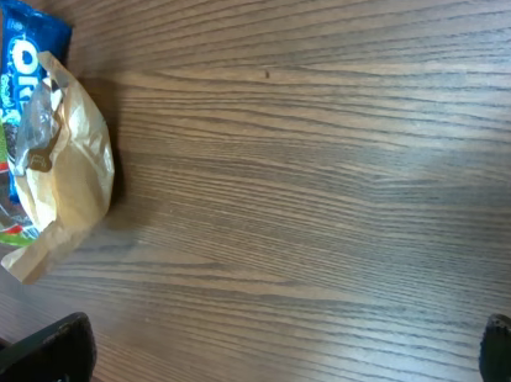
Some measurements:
- the blue packet at x=37, y=32 left/right of gripper: Left.
- remaining stroke from fingertips to the tan packet at x=62, y=191: 9 in.
- the tan packet at x=62, y=191 side relative to gripper (left/right): Left.
